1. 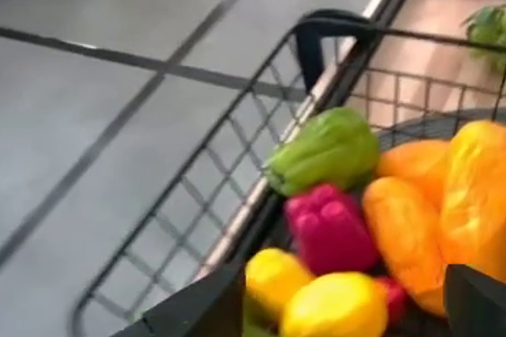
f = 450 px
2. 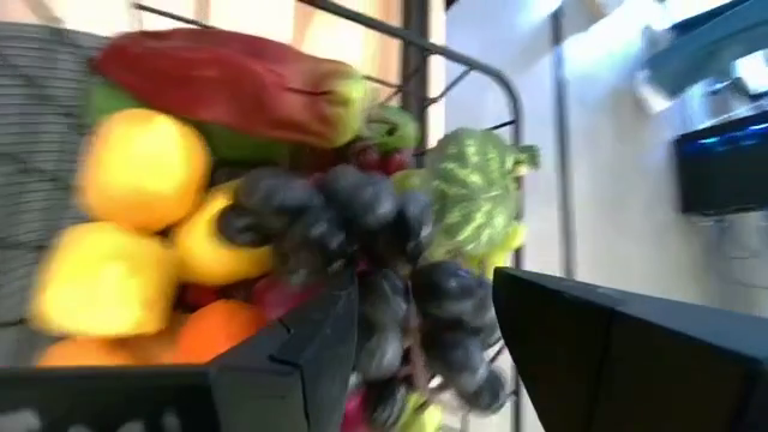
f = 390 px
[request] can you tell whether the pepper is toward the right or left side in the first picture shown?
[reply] right
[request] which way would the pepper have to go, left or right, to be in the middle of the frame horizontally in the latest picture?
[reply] right
